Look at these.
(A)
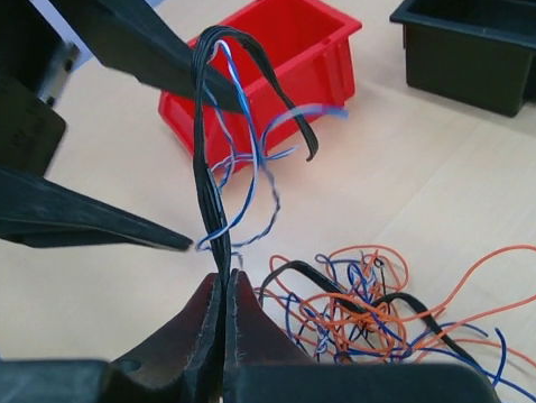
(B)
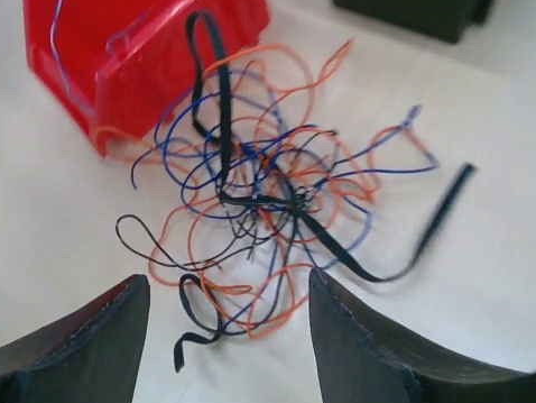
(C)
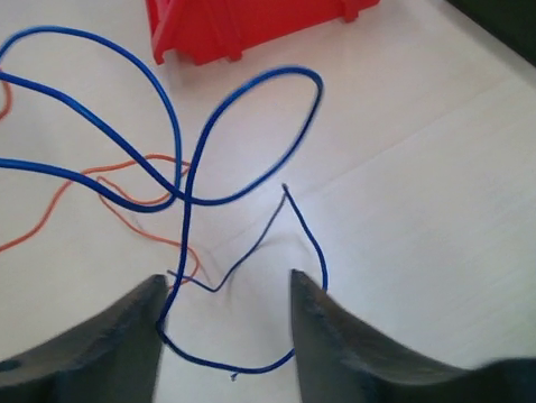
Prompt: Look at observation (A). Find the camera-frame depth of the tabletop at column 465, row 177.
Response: Relative to the camera, the tabletop at column 465, row 177 sits at a depth of 35.7 cm.

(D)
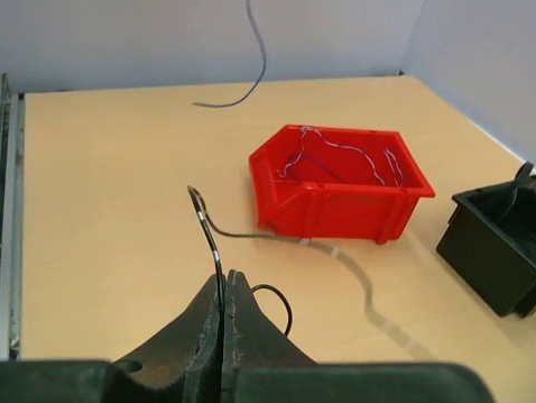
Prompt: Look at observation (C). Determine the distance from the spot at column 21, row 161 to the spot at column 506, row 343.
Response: The actual distance between the spot at column 21, row 161 and the spot at column 506, row 343 is close to 34.2 cm.

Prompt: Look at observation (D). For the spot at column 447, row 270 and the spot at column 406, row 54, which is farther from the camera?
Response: Between the spot at column 447, row 270 and the spot at column 406, row 54, the object deeper in the scene is the spot at column 406, row 54.

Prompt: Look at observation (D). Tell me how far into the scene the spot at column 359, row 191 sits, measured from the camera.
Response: The scene depth at the spot at column 359, row 191 is 43.9 cm.

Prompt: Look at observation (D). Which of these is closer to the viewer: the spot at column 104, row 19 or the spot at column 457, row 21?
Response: Checking the spot at column 104, row 19 against the spot at column 457, row 21, the one with less depth is the spot at column 104, row 19.

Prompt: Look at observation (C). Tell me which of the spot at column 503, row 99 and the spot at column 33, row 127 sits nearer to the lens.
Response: Of the spot at column 33, row 127 and the spot at column 503, row 99, the one nearer the lens is the spot at column 503, row 99.

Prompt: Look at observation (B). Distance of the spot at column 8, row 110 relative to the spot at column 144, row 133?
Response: Measured in 3D, the distance from the spot at column 144, row 133 to the spot at column 8, row 110 is 15.9 cm.

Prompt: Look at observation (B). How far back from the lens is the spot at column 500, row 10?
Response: The camera is separated from the spot at column 500, row 10 by 32.9 cm.

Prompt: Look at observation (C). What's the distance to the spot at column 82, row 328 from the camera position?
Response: The camera is separated from the spot at column 82, row 328 by 9.2 cm.

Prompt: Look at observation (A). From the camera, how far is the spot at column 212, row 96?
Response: The spot at column 212, row 96 lies at roughly 19.4 cm from the camera.

